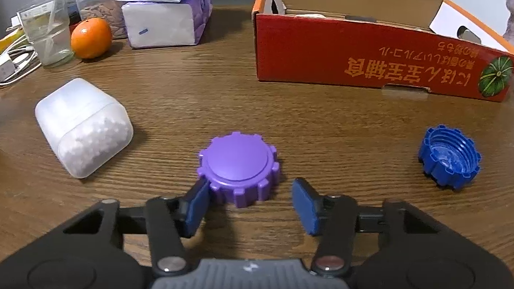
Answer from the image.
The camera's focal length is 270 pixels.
<question>A list of the two items meant to run from right to left was accidentally written left to right. Which item heads that mistaken list, the blue cap near (449,157) or the purple cap near (240,165)?
A) the purple cap
B) the blue cap</question>
<answer>A</answer>
<question>In a 1x2 grid whose cells are indexed by decreasing x, which cell contains the blue cap near (449,157), column 1 or column 0?
A) column 0
B) column 1</question>
<answer>A</answer>
<question>If this photo were rotated a full 360 degrees, would the orange near (91,39) end up to the left or right of the purple cap near (240,165)?
A) left
B) right</question>
<answer>A</answer>
<question>If you moved straight from the lens to each object at the same pace, which trip, to the orange near (91,39) or the purple cap near (240,165), would be slower?
A) the purple cap
B) the orange</question>
<answer>B</answer>
